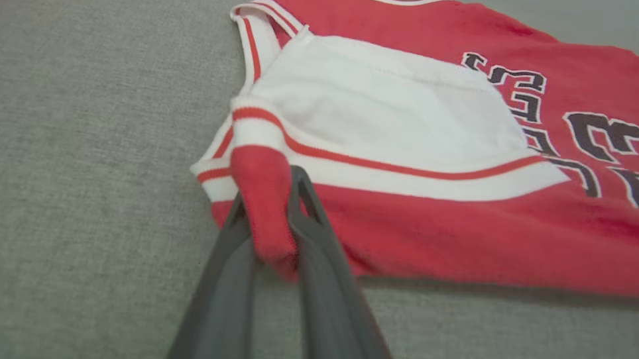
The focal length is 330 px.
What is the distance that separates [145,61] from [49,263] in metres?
0.112

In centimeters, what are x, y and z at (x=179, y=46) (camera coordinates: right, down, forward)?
(-8.3, -7.9, 17.9)

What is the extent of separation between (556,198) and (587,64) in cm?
19.8

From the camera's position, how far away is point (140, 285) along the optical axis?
4.41 inches

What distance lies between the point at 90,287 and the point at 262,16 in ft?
0.599

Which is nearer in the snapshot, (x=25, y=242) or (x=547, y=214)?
(x=25, y=242)

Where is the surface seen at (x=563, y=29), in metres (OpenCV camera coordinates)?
(0.268, -0.165, 0.364)

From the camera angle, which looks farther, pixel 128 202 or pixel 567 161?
pixel 567 161

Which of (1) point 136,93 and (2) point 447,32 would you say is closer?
(1) point 136,93

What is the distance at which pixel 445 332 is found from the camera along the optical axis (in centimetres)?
13.5

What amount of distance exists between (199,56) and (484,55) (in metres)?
0.203

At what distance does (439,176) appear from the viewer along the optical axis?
14.9 centimetres

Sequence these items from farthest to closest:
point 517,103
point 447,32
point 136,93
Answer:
point 447,32 > point 517,103 > point 136,93

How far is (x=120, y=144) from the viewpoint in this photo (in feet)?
0.447

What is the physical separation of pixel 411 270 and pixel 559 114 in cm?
17.5

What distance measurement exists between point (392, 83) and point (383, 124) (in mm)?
37

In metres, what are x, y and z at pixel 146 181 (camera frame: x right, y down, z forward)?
(-0.074, 0.001, 0.131)

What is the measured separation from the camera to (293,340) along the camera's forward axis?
11.8cm

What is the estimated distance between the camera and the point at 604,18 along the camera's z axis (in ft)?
2.320

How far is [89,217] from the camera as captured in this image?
0.118m

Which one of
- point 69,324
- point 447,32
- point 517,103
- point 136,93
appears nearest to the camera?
point 69,324

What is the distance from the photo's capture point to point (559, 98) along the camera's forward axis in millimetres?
235

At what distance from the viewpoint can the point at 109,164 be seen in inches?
5.13
